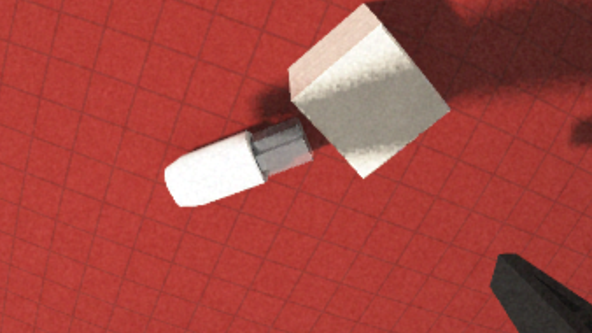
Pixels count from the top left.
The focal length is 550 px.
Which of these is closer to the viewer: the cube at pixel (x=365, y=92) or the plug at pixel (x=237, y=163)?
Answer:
Comparing how far the cube at pixel (x=365, y=92) and the plug at pixel (x=237, y=163) are from the camera, the nearer is the cube.
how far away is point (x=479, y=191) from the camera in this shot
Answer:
Point (x=479, y=191) sits 0.177 meters from the camera.
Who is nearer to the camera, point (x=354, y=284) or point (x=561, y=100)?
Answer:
Looking at point (x=354, y=284) and point (x=561, y=100), the camera sits closer to point (x=561, y=100).
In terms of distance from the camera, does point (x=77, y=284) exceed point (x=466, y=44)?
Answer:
yep
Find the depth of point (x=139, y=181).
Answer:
The camera is separated from point (x=139, y=181) by 0.172 meters.
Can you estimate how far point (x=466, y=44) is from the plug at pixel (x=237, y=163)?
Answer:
The direct distance between the plug at pixel (x=237, y=163) and point (x=466, y=44) works out to 0.076 meters.
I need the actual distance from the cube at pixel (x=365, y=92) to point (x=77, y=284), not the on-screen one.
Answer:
The distance of the cube at pixel (x=365, y=92) from point (x=77, y=284) is about 0.130 meters.
